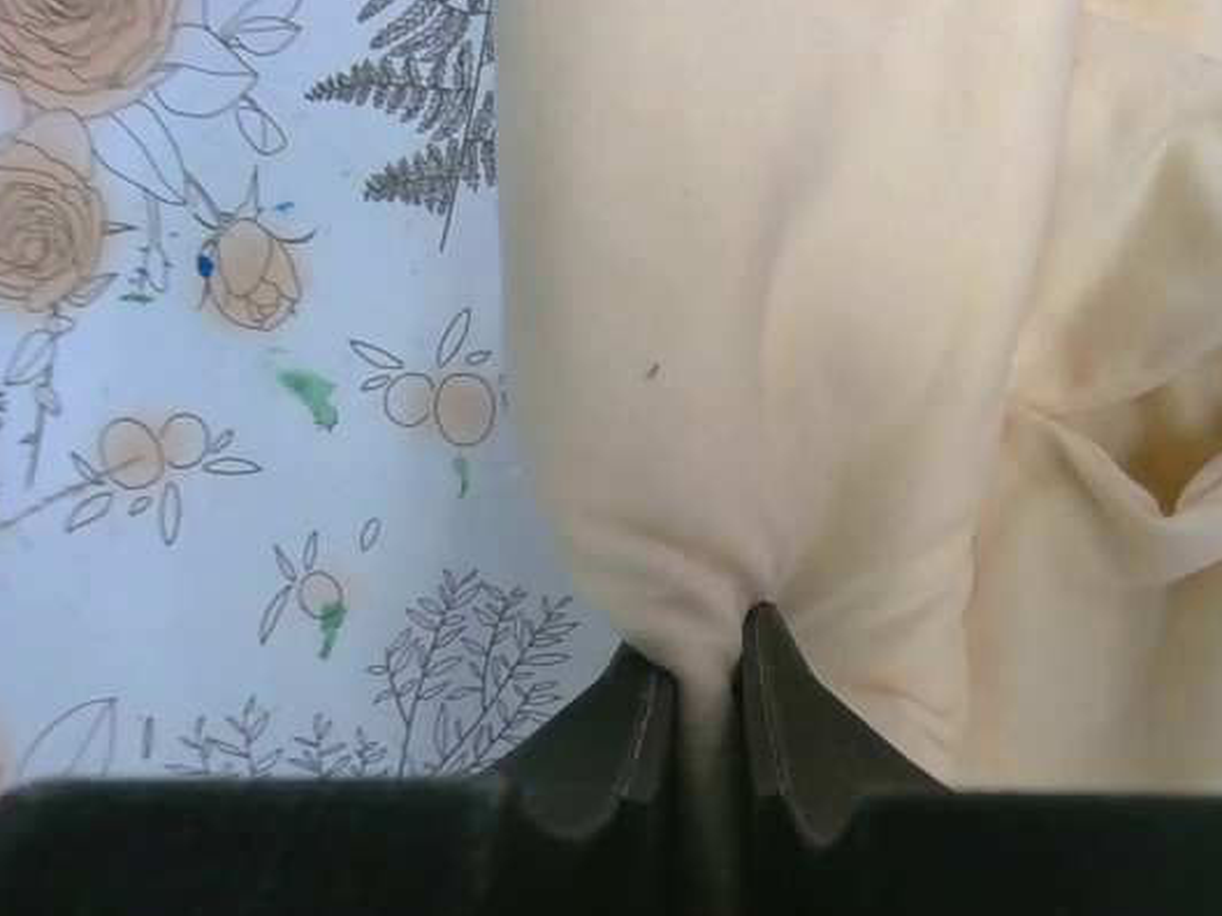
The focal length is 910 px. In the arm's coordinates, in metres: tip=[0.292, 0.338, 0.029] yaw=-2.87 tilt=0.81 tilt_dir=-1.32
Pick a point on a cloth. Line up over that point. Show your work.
Cloth: at (982, 302)
Spot straight below the gripper: (713, 625)
Offset right in the image ≈ 0.042 m
Offset up in the image ≈ 0.052 m
Image right, in the arm's axes = (cos(yaw), sin(yaw)) = (cos(-2.87), sin(-2.87)) = (-0.963, -0.268)
Image up, in the arm's axes = (-sin(yaw), cos(yaw)) = (0.268, -0.963)
Move = offset right · image right + offset up · image up = 0.042 · (-0.963, -0.268) + 0.052 · (0.268, -0.963) = (-0.027, -0.061) m
Goal = tip + move = (0.292, 0.338) + (-0.027, -0.061) = (0.265, 0.277) m
Distance to move = √((-0.027)² + (-0.061)²) = 0.067 m
Lined up to begin with (within 0.02 m)? 0.067 ≥ 0.02, so no
